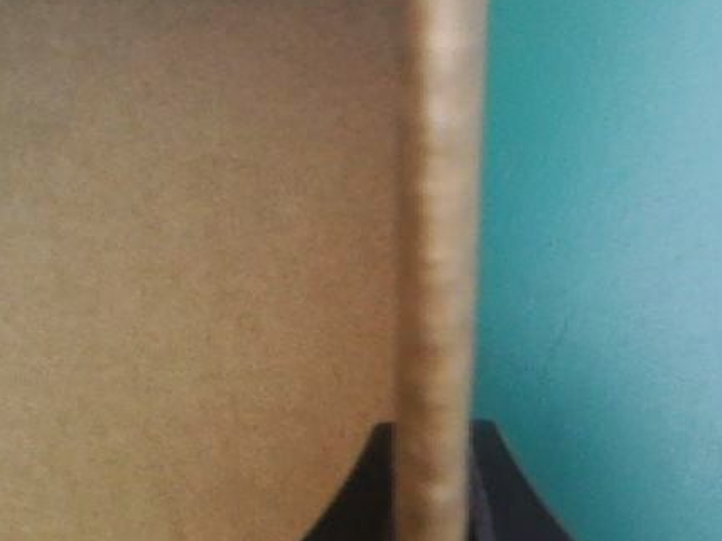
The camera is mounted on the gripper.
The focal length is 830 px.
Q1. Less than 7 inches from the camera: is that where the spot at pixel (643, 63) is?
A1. no

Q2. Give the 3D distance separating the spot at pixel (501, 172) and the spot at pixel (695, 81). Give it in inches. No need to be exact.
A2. They're about 4 inches apart.

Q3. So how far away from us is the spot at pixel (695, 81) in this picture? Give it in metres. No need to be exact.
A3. It's 0.37 metres away.

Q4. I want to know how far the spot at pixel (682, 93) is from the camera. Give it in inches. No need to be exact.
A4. I'd estimate 14 inches.

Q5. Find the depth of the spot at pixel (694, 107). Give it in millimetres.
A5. Somewhere near 364 millimetres.

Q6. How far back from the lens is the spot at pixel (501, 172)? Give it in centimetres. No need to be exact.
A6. Its depth is about 39 centimetres.

